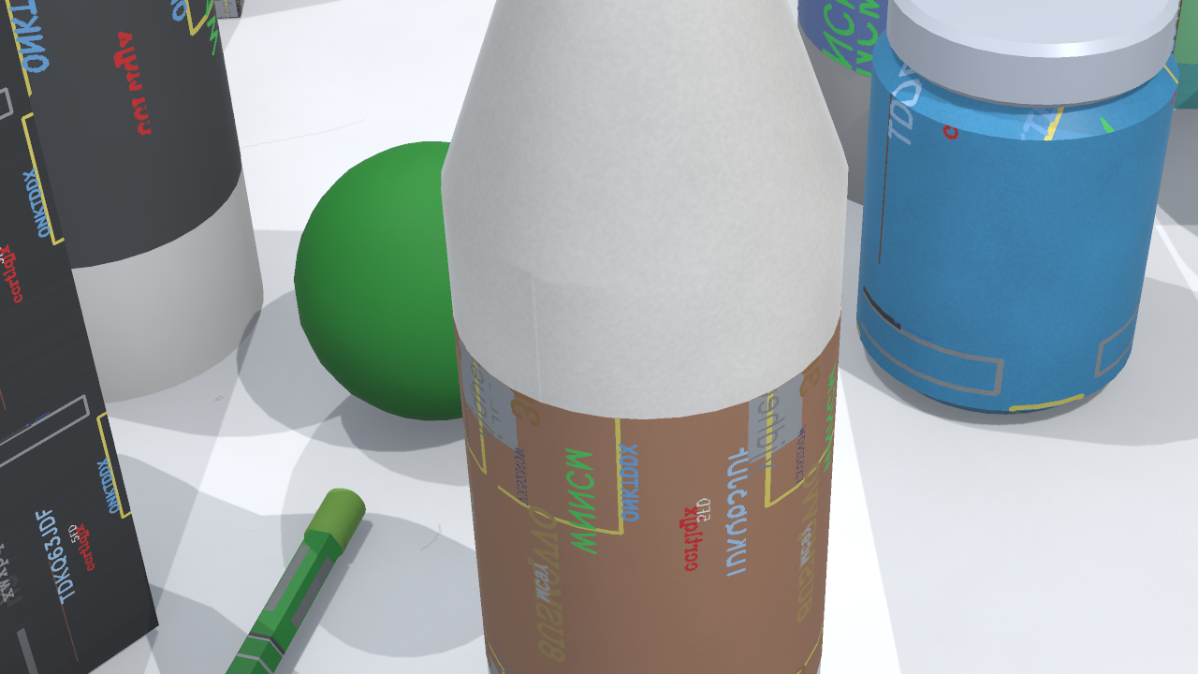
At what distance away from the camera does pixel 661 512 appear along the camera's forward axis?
281 millimetres

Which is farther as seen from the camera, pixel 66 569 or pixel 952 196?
pixel 952 196

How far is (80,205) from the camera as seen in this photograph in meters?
0.427

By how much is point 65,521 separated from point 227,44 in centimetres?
26.8

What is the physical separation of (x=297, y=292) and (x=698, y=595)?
0.552ft

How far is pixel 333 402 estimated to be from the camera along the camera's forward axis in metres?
0.458

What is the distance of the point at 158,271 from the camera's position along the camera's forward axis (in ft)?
1.461

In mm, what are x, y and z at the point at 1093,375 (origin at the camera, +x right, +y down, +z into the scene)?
(114, 9, 438)

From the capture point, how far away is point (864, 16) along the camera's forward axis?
1.592ft

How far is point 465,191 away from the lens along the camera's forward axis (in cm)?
26.8

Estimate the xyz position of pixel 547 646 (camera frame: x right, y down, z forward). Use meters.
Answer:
(-0.008, 0.050, 0.306)

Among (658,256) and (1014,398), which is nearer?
(658,256)

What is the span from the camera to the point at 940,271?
1.384ft

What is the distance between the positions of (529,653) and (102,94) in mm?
176

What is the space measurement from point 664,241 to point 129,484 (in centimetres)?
22.1

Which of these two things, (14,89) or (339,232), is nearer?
(14,89)

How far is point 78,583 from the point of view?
37.7cm
